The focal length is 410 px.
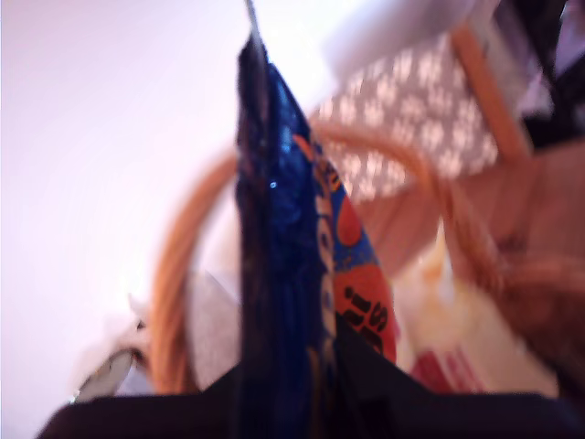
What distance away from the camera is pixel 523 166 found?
1.568 feet

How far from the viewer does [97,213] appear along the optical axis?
0.56m

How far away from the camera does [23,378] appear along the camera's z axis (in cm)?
47.6

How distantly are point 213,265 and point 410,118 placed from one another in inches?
14.42

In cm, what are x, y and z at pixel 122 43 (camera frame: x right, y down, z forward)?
(-25.9, -26.6, 61.0)

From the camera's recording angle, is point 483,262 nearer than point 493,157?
Yes

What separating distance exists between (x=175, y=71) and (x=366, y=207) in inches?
14.66

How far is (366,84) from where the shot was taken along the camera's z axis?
22.82 inches

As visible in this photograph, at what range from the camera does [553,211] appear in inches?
15.54

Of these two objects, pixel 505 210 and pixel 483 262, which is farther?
pixel 505 210

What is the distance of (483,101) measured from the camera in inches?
19.54

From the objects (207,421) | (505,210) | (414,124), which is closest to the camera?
(207,421)

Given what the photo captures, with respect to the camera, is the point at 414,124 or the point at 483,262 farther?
the point at 414,124

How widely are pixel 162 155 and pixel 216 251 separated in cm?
16.8

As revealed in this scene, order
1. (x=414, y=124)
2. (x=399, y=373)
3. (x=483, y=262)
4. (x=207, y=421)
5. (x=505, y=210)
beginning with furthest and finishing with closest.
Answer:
(x=414, y=124) > (x=505, y=210) > (x=483, y=262) > (x=399, y=373) > (x=207, y=421)

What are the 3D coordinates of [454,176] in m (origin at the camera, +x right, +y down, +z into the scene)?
(0.213, -0.066, 0.566)

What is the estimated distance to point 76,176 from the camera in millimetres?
550

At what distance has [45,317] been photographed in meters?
0.50

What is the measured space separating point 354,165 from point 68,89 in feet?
1.39

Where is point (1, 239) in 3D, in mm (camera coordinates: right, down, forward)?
(-349, 17, 486)

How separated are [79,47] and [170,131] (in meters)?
0.16

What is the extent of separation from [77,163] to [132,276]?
16.8cm

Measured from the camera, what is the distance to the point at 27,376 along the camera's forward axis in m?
0.48
